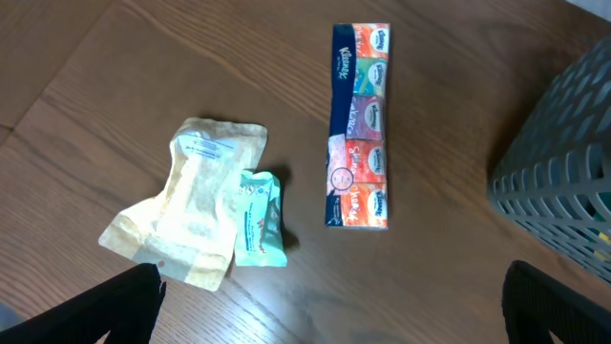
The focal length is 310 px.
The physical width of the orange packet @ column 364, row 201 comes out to 5.4 cm.
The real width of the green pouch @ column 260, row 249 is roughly 5.4 cm.
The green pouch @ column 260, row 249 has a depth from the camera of 38.0 cm.
